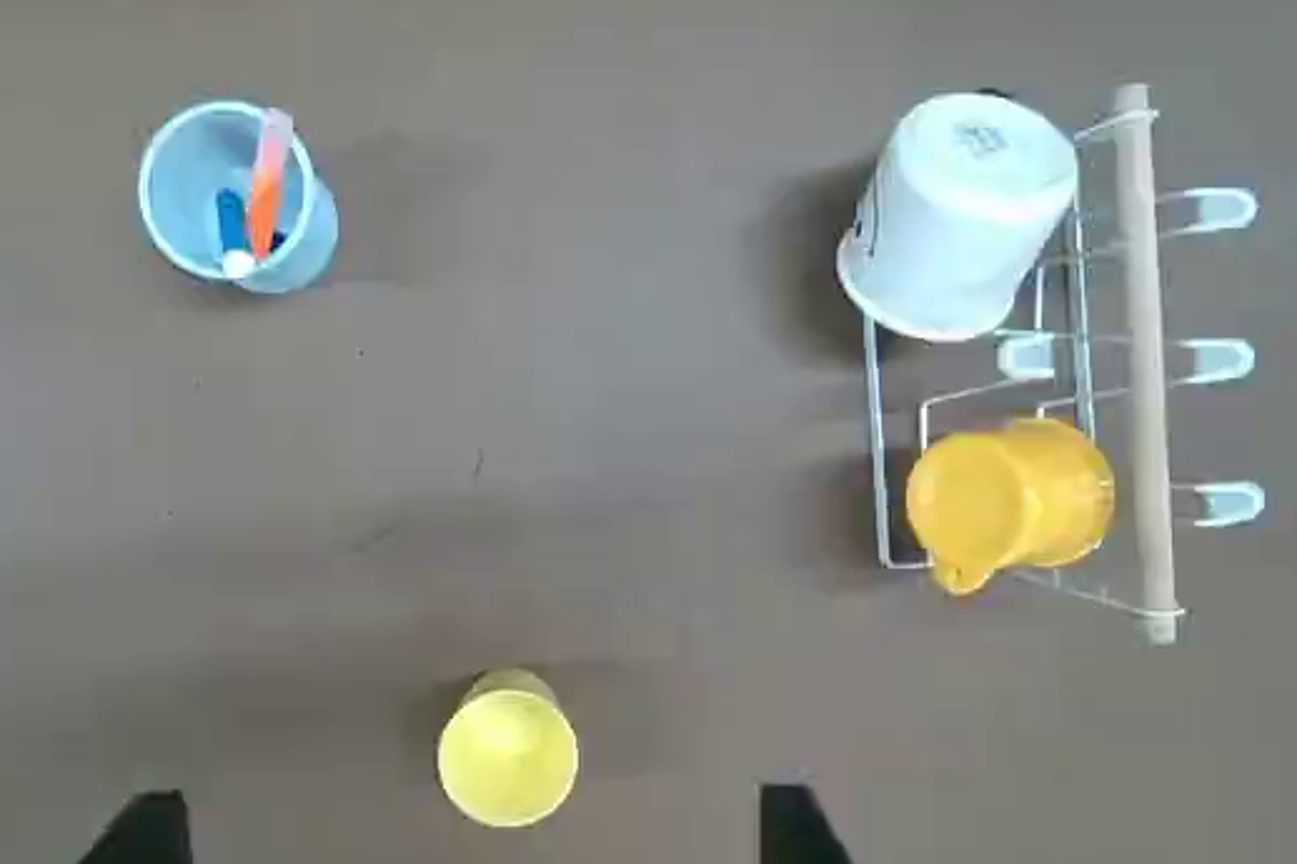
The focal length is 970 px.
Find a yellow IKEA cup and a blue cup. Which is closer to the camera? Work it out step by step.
Yellow IKEA cup: pixel (1015, 497), depth ≈ 43.6 cm
Blue cup: pixel (201, 154), depth ≈ 51.6 cm
Depths: 43.6 < 51.6
Closer: yellow IKEA cup
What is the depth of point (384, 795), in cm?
60.9
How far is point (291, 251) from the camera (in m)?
0.508
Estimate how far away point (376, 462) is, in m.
0.597
